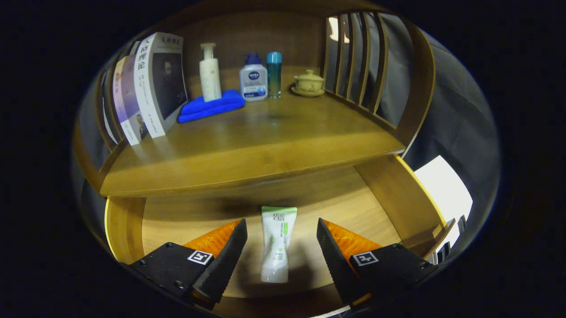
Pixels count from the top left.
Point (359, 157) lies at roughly 5.8 in from the camera.
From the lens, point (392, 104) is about 24.6 in away.
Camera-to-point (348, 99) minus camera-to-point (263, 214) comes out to 4.1 in.
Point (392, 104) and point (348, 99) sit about 25.0 in from each other.
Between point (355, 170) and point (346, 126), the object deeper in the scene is point (355, 170).
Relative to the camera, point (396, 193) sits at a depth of 7.0 in.
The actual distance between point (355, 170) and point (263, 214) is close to 8.6 in.
